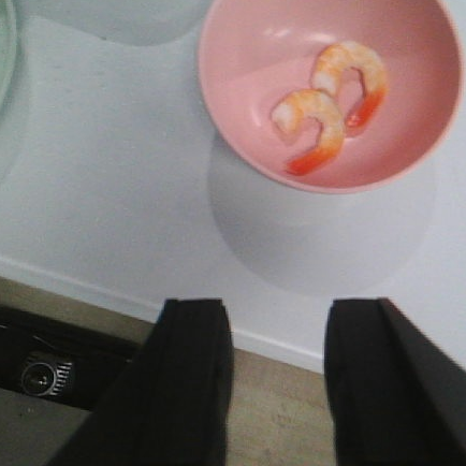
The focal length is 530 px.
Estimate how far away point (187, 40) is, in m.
0.323
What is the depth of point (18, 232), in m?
0.291
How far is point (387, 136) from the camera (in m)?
0.299
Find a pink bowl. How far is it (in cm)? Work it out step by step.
Location: (294, 3)
Edge pixels: (199, 71), (461, 71)
Size in pixels = 461 - 199 = 262 px
Real size ≈ 13.3 cm
Distance = focal length * real size / size in pixels = 530 * 13.3 / 262 = 26.9 cm
